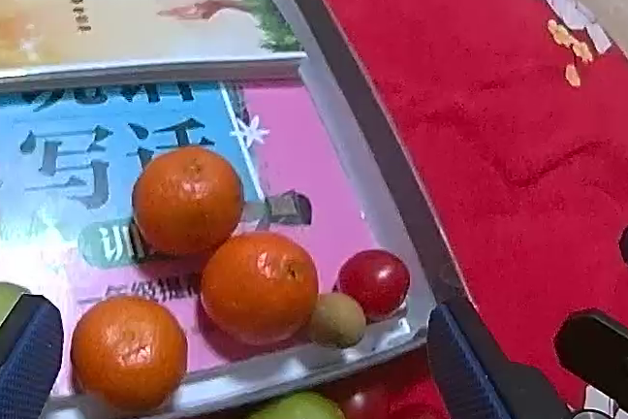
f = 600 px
Q1. Along the camera's left-right direction, which way would the cherry tomato located at column 372, row 277 have to move to get closer to the orange located at column 260, row 277: right or left?
A1. left

Q2. To push the orange located at column 260, row 277 toward the cherry tomato located at column 372, row 277, should I put my hand on the right or left side of the orange located at column 260, row 277, as seen from the camera?
A2. left

